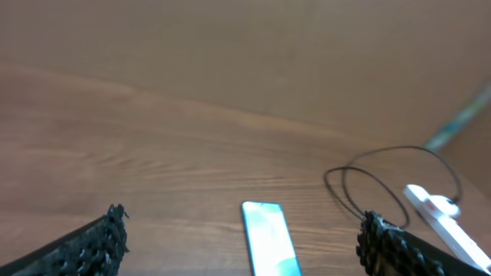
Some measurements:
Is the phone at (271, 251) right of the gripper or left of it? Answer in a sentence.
Measured against the claw, the phone at (271, 251) lies right.
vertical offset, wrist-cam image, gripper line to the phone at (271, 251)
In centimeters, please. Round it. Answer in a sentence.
The gripper's vertical error to the phone at (271, 251), expressed in its own frame, is 25 centimeters down.
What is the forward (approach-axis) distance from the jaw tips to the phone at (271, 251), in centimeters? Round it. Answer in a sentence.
Moving straight along its axis, the tool tip reaches the level of the phone at (271, 251) after 19 centimeters.
